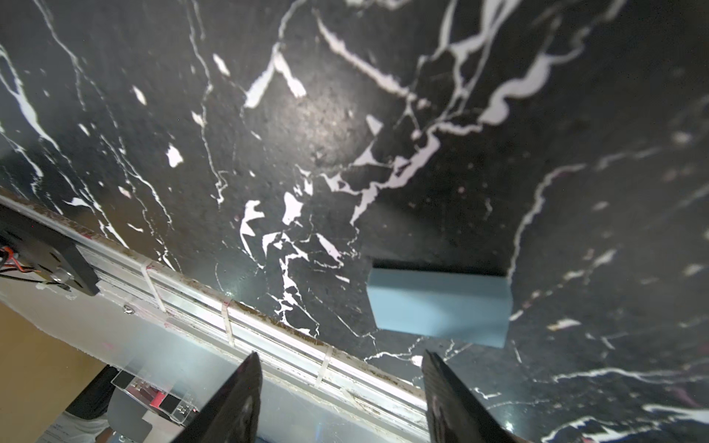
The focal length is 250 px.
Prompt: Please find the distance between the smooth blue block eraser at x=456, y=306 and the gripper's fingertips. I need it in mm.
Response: Approx. 46 mm.

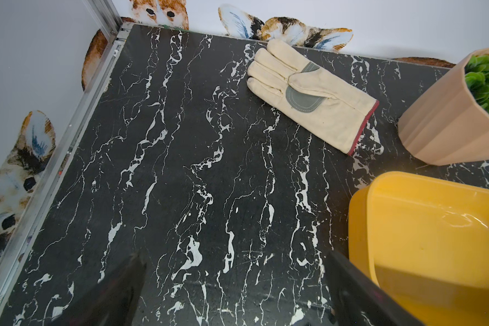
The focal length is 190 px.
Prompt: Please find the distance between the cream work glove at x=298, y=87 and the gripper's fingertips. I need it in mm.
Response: Approx. 329 mm.

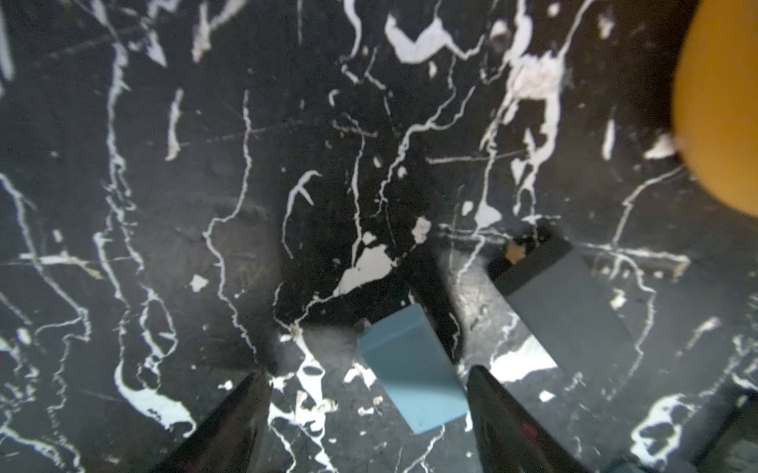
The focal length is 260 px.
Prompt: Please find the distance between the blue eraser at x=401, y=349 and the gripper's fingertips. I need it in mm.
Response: Approx. 19 mm.

